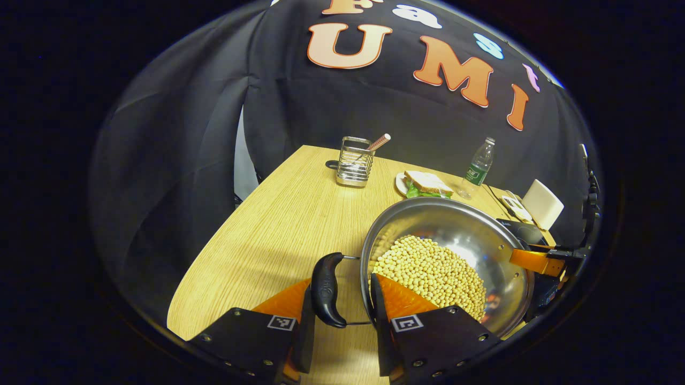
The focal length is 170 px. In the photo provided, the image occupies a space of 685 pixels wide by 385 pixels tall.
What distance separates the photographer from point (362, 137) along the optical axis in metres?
0.631

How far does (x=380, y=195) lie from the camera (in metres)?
0.334

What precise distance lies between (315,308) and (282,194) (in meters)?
0.220

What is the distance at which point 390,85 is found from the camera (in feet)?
1.530

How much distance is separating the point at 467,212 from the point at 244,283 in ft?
1.023

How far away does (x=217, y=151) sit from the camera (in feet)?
1.609

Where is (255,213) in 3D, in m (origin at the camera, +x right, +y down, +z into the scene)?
(-0.126, 0.029, 0.222)

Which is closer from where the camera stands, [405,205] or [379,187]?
[405,205]

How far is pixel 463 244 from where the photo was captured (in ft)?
0.704

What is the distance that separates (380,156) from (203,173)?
702 millimetres

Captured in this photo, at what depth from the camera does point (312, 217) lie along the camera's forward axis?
241 mm

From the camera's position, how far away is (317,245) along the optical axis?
200 mm

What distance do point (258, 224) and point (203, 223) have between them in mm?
572

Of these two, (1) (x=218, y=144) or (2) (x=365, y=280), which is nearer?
(2) (x=365, y=280)

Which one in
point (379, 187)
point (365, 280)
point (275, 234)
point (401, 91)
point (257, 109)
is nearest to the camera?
point (365, 280)

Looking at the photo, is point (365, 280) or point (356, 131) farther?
point (356, 131)

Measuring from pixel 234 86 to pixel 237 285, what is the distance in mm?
705

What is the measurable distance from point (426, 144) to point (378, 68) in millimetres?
382

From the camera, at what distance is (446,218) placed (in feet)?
0.730

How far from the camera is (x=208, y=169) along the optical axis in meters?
0.486

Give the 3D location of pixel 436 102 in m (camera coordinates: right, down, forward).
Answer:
(0.338, -0.384, 0.466)

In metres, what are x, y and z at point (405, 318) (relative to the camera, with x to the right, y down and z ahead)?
(0.033, 0.074, 0.064)

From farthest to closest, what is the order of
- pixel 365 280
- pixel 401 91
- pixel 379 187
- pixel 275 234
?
pixel 401 91 > pixel 379 187 > pixel 275 234 > pixel 365 280
